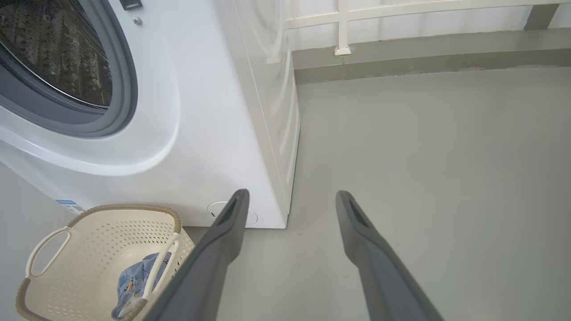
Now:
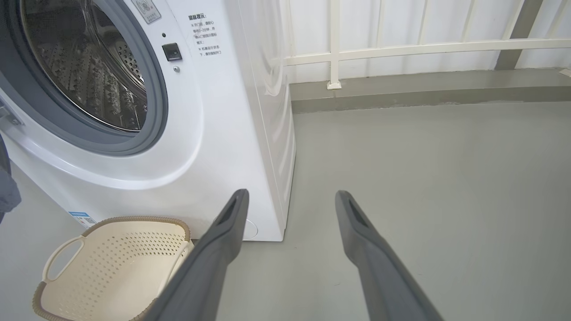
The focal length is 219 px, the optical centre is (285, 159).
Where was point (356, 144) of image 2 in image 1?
[367, 117]
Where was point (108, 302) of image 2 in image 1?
[103, 294]
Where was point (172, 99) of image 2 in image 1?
[139, 64]
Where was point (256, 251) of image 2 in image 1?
[258, 239]
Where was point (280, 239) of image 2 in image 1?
[283, 226]
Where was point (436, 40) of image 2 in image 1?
out of view
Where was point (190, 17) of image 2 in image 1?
out of view
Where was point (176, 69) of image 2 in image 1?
[137, 21]
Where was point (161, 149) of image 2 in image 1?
[137, 128]
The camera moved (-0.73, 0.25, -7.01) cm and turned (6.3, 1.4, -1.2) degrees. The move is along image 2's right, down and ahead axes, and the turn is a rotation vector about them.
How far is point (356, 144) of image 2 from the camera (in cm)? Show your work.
In image 1: (367, 117)
Lens distortion: small
With the camera's turn undone = (367, 117) rotated by (-6.3, -1.4, 1.2) degrees = (360, 143)
Disparity in x = 360 - 356 = 4 px, too small to triangulate
Estimated depth ≈ 81.4 cm
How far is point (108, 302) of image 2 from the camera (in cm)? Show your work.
In image 1: (103, 294)
Lens distortion: too large to triangulate
Estimated depth ≈ 48.9 cm
